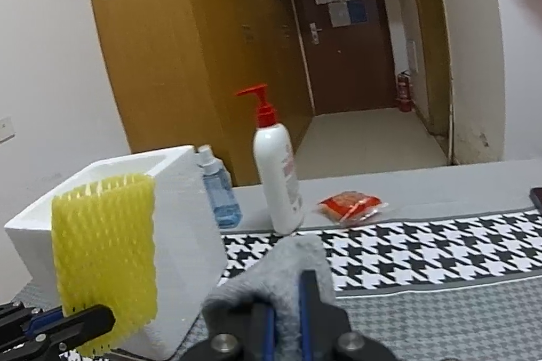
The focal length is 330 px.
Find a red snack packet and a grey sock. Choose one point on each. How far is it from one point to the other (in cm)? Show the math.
Red snack packet: pixel (351, 205), depth ≈ 43.5 cm
Grey sock: pixel (290, 264), depth ≈ 11.2 cm
Gap in the image plane ≈ 8.7 cm
Depth gap = 43.5 - 11.2 = 32.3 cm
Straight-line distance = √(gap in the image plane² + depth gap²) = √(8.7² + 32.3²) = 33.5 cm
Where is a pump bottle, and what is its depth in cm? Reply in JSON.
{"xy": [277, 178], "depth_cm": 41.1}
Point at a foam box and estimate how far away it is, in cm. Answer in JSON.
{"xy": [173, 216], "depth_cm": 30.8}
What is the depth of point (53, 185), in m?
1.151
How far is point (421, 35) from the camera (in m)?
2.348
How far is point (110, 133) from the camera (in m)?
1.520
